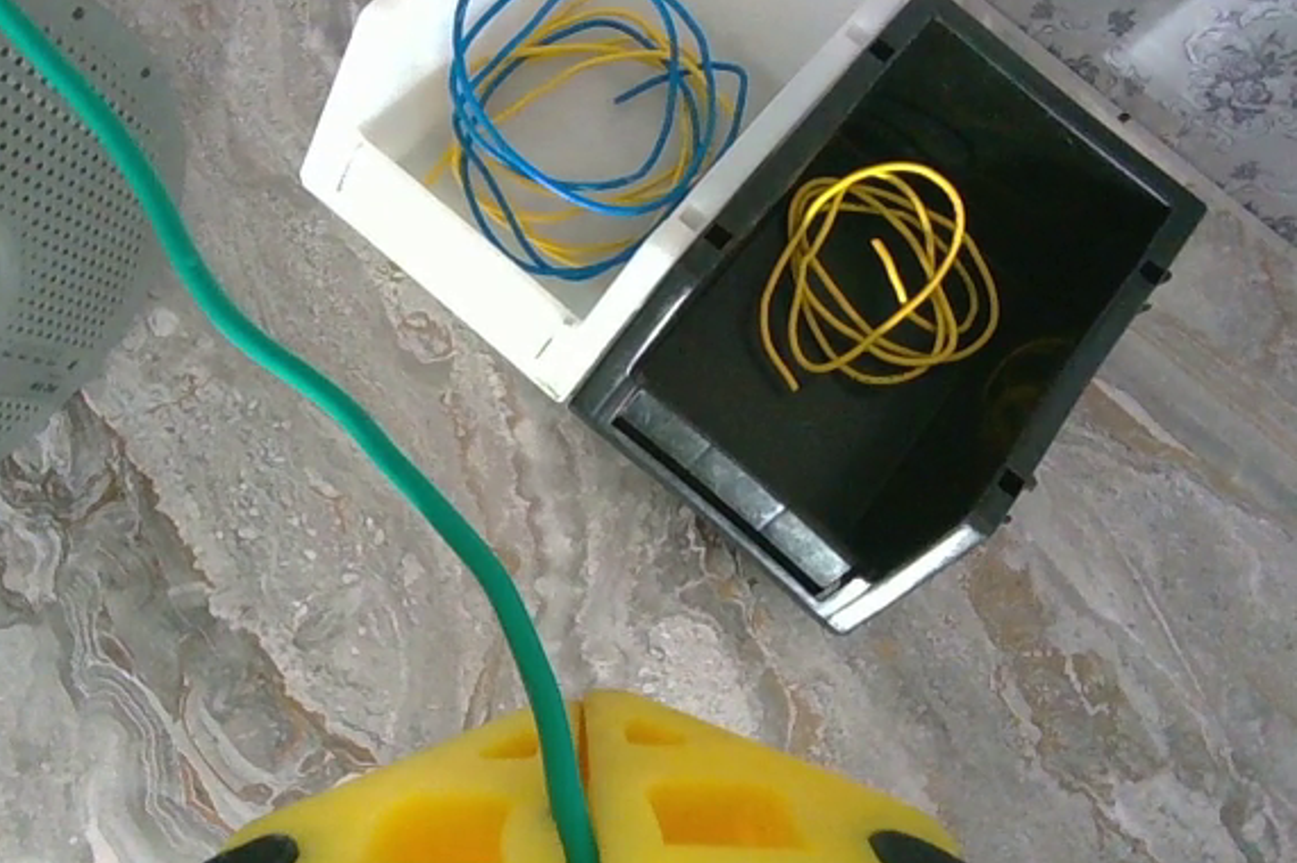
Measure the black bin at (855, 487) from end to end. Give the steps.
True span: about 18.3 cm
Endpoints: (726, 532), (1073, 103)
Apparent span = sqrt((1073 - 726)^2 + (532 - 103)^2) = 552 px
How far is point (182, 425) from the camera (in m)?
0.311
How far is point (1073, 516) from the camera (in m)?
0.344
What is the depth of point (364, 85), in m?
0.282
